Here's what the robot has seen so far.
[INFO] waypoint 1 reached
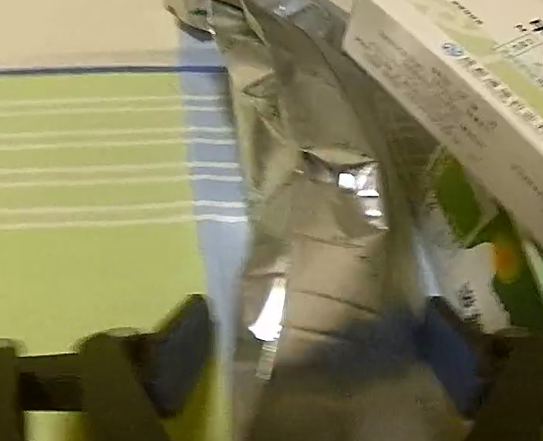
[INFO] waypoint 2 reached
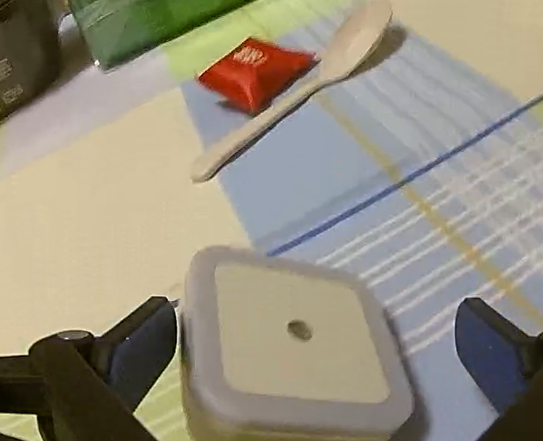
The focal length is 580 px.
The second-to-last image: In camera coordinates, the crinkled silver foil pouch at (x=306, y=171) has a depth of 14.5 centimetres.
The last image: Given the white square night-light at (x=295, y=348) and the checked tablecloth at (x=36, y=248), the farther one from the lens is the checked tablecloth.
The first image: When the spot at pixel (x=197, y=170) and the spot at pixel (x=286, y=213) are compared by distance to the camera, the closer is the spot at pixel (x=286, y=213).
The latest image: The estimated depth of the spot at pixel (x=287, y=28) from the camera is 38.8 centimetres.
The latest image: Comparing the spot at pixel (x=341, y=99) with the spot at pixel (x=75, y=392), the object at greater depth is the spot at pixel (x=341, y=99).
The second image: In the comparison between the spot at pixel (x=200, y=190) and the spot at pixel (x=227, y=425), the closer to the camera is the spot at pixel (x=227, y=425).
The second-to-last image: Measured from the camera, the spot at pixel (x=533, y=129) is 13.7 centimetres away.
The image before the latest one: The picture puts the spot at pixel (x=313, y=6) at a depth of 21.5 centimetres.
